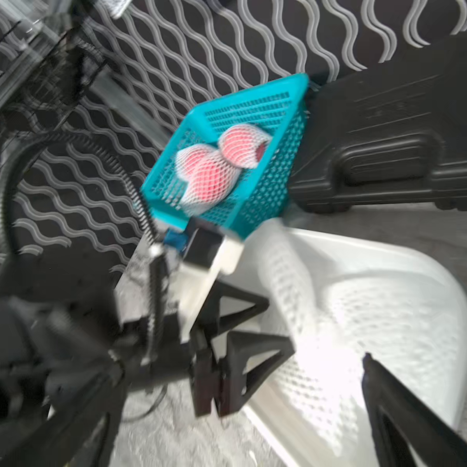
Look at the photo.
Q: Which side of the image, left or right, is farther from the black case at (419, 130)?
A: left
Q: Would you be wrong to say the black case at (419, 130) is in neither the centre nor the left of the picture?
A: no
